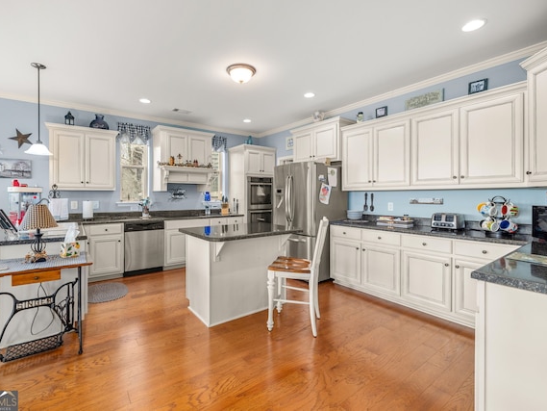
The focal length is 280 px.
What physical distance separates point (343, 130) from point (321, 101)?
564 millimetres

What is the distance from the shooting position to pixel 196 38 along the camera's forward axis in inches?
101

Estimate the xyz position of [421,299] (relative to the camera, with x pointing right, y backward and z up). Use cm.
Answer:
(160, -311, -102)

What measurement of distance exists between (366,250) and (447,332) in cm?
122

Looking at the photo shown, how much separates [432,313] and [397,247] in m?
0.75

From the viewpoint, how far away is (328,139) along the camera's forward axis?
439 cm

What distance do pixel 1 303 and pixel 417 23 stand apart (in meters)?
4.08

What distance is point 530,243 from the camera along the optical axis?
235cm

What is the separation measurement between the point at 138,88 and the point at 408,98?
3.59 metres

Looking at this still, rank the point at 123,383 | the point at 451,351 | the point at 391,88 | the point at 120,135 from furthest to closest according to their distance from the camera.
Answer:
1. the point at 120,135
2. the point at 391,88
3. the point at 451,351
4. the point at 123,383

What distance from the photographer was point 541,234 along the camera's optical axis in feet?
8.39

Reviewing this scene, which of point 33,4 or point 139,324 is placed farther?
point 139,324

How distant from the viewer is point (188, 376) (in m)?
1.95

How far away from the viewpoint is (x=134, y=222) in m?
4.30

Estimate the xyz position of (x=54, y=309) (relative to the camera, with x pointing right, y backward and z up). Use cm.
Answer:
(-178, -222, -84)

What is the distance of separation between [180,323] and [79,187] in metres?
2.89

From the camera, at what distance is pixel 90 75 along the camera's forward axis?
3.27 meters

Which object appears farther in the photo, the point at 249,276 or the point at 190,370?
the point at 249,276

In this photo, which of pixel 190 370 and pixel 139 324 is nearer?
pixel 190 370

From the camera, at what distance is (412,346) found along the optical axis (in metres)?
2.41

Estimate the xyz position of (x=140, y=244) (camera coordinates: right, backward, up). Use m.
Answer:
(-2.11, -4.38, -0.61)

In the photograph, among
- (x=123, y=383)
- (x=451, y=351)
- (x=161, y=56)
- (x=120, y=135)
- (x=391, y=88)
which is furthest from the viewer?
(x=120, y=135)

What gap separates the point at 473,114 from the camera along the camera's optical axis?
2984 mm
